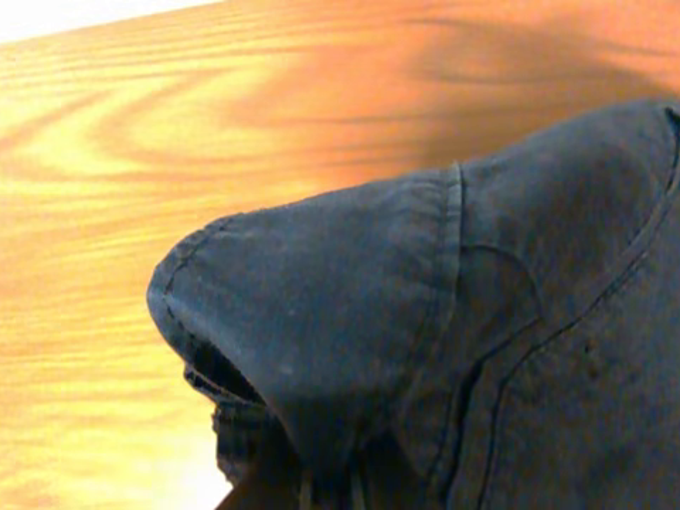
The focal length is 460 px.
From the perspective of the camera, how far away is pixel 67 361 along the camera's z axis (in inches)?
11.90

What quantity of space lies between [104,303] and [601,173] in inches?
12.62

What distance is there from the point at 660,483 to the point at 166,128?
37.5 centimetres

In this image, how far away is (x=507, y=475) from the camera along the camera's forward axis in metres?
0.244

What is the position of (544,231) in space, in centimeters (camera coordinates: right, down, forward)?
(11.0, -1.3, 24.9)

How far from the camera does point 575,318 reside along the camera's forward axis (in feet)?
0.844

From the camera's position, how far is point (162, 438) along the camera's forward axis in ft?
0.928

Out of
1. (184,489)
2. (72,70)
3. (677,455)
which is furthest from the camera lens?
(72,70)

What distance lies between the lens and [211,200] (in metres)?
0.316

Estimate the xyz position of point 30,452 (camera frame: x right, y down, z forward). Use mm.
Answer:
(-201, 128, 291)

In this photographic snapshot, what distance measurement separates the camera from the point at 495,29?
31.9 centimetres

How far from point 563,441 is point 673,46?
0.260 metres

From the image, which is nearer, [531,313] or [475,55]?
[531,313]

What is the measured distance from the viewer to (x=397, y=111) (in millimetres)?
314

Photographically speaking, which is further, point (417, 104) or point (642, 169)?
point (417, 104)

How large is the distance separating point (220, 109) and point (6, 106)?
0.181 metres

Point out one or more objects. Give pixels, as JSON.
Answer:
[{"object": "clothes", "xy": [505, 313]}]

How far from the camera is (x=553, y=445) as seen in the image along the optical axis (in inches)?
9.82
